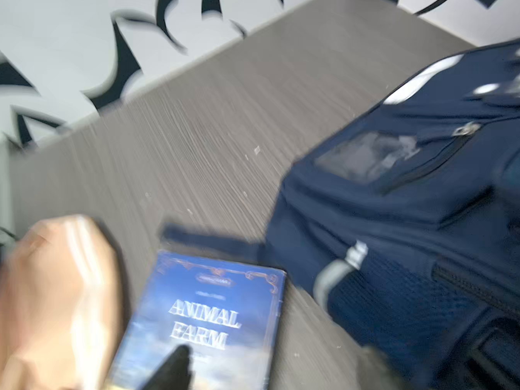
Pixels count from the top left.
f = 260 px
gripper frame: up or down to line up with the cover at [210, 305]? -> down
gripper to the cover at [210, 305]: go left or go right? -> left
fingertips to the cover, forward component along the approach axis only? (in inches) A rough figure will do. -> 5
